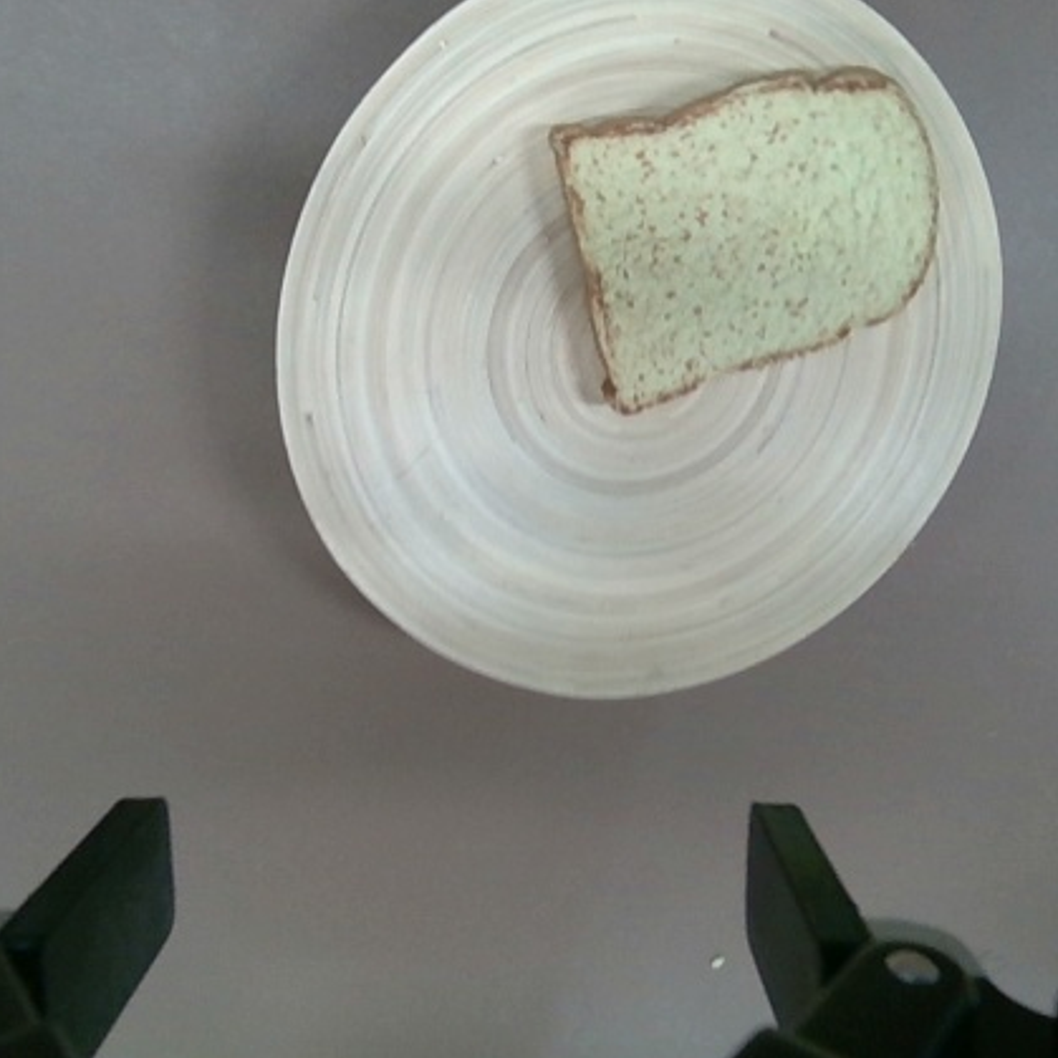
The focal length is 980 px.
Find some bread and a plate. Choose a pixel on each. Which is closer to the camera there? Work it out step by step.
Bread: at (756, 220), depth: about 38.4 cm
Plate: at (576, 549), depth: about 43.8 cm
Comparison: 38.4 < 43.8
Closer to the camera: bread
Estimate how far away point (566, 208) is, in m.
0.390
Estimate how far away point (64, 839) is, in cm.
44.9
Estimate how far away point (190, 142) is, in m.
0.365
